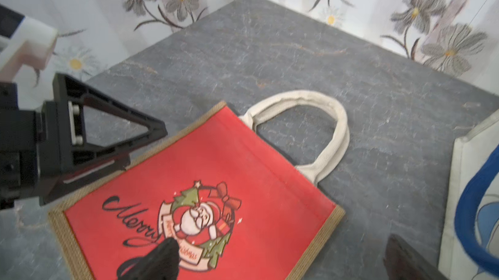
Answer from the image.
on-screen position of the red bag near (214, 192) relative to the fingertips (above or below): above
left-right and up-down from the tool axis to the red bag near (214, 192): left by 9.4 cm and down by 11.3 cm
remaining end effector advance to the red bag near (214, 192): 16.4 cm
